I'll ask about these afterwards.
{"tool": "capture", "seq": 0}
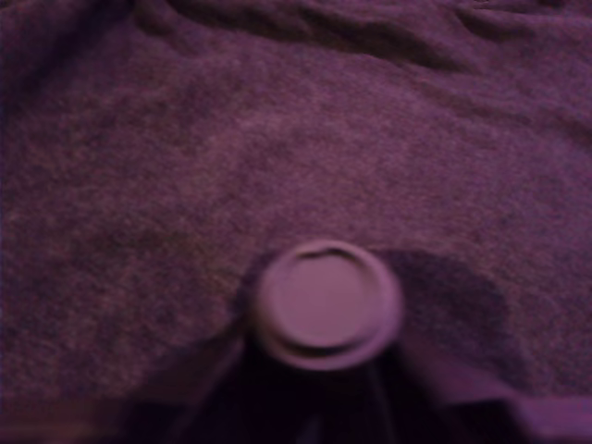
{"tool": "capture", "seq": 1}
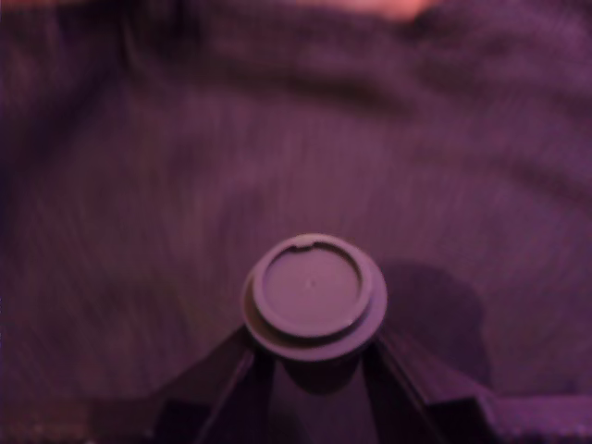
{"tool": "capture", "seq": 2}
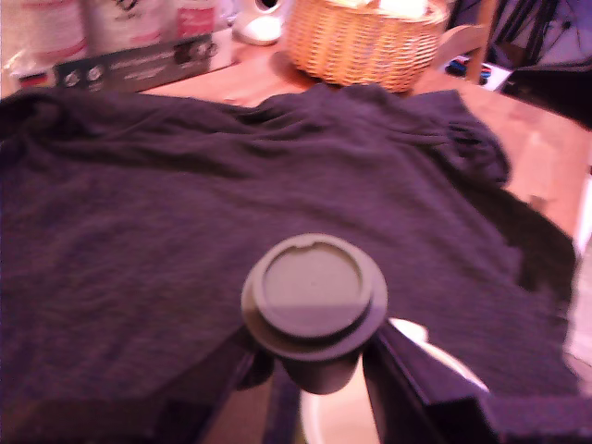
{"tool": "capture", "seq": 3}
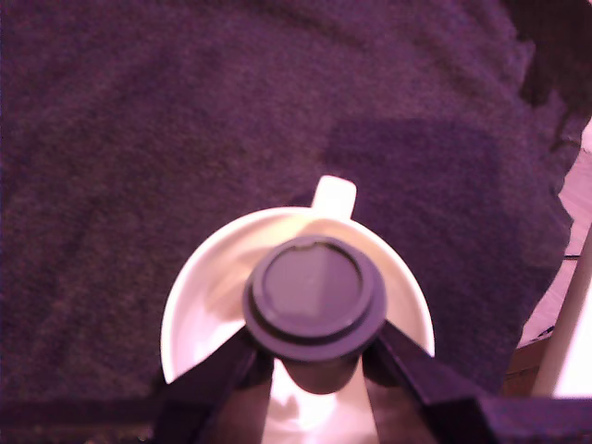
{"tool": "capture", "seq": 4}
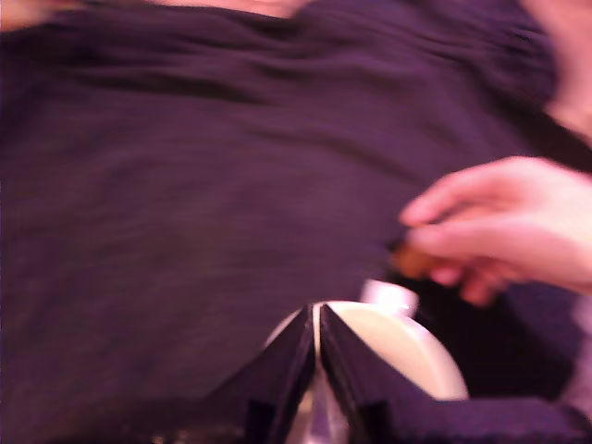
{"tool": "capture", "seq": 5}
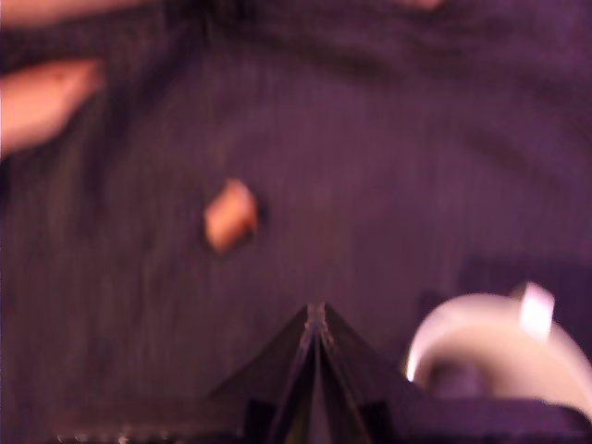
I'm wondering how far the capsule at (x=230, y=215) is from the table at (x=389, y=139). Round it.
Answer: 6 inches
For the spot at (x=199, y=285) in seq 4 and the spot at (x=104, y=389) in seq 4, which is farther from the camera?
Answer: the spot at (x=199, y=285) in seq 4
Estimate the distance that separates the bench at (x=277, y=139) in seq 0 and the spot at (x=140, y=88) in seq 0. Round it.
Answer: 3 inches
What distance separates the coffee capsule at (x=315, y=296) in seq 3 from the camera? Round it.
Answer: 4 inches
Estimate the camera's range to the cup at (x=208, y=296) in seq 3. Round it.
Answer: 6 inches
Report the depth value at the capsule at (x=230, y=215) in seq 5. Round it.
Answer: 11 inches
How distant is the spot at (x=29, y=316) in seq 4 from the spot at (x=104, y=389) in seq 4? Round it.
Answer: 3 inches
